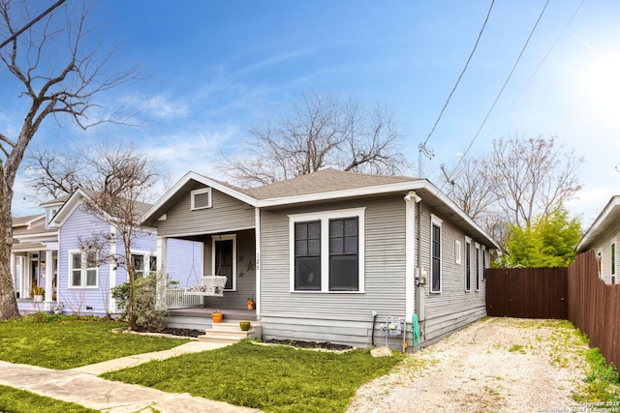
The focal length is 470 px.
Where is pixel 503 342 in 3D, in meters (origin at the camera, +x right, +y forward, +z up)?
(4.13, 10.03, -2.92)

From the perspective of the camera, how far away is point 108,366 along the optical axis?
7.28 m

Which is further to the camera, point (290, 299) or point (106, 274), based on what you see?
point (106, 274)

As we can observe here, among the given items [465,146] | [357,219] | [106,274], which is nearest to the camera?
[357,219]

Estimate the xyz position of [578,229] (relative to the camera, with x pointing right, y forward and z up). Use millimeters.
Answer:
(11117, 19406, -961)

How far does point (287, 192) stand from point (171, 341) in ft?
12.7

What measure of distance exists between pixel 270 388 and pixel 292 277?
13.9 feet

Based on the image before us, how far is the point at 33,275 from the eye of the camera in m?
22.3

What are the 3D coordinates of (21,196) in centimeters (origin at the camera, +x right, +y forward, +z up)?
(-1868, 3042, 63)

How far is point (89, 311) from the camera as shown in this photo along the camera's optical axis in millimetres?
16641

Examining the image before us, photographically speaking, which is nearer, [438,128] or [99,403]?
[99,403]

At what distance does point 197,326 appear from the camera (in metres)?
11.2

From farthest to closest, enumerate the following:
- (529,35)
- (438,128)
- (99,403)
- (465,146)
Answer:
1. (465,146)
2. (438,128)
3. (529,35)
4. (99,403)

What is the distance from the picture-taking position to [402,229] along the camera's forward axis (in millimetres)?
8672

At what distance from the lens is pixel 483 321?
15.6 meters

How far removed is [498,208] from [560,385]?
2428 cm

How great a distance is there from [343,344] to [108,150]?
11.7 meters

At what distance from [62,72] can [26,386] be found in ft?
45.7

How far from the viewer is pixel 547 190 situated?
27.3 m

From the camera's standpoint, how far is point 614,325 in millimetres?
6223

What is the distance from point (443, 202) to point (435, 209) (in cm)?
63

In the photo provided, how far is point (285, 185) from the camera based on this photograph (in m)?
11.5

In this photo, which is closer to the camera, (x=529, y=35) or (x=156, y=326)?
(x=529, y=35)
